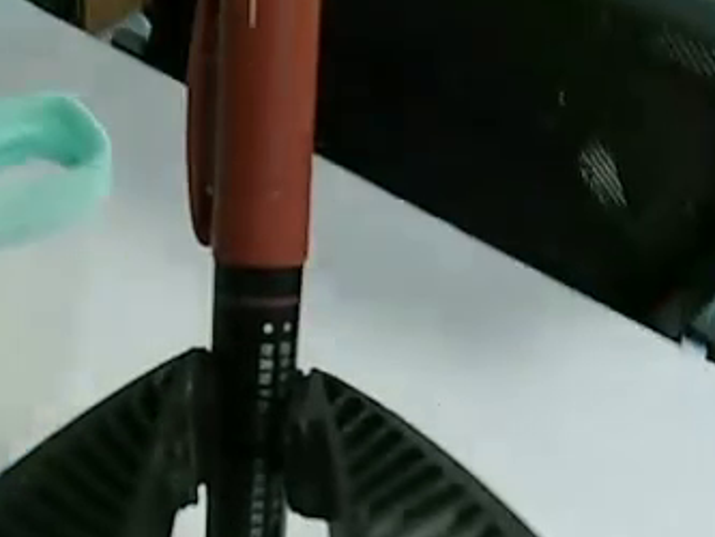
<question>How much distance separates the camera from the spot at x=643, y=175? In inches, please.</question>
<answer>23 inches</answer>
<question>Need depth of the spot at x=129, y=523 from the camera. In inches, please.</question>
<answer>4 inches</answer>
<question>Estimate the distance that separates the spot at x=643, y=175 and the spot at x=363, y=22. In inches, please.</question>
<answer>7 inches</answer>
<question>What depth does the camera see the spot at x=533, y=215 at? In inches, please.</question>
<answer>25 inches</answer>
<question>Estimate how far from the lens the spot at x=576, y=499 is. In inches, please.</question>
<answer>18 inches</answer>
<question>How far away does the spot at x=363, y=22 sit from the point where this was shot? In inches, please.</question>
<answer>22 inches</answer>
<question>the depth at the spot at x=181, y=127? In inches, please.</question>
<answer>21 inches</answer>
